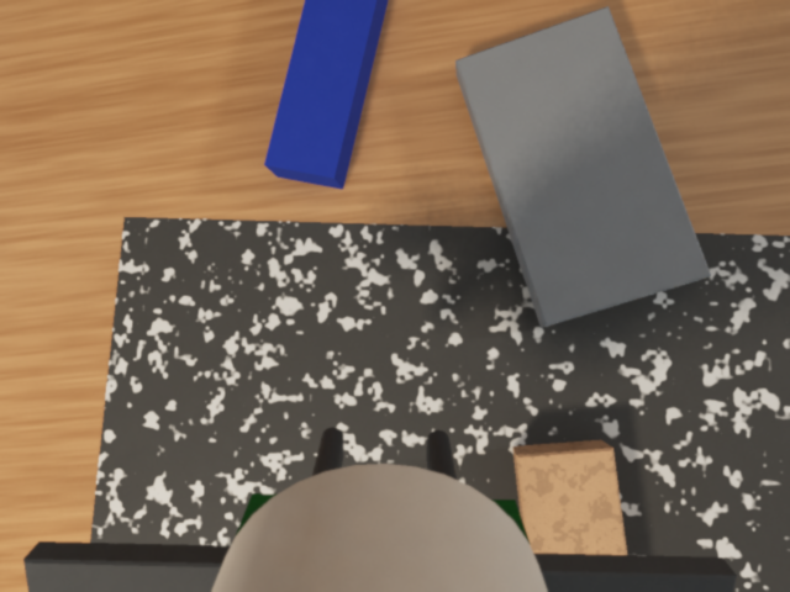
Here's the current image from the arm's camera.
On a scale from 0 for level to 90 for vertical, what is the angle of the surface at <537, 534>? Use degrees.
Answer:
0
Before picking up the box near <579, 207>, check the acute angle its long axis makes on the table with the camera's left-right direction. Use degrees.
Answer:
73
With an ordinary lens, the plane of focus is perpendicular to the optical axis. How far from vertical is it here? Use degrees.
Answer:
80
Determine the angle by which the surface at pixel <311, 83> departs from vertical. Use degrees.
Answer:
90
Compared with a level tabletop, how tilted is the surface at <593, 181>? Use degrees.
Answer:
0
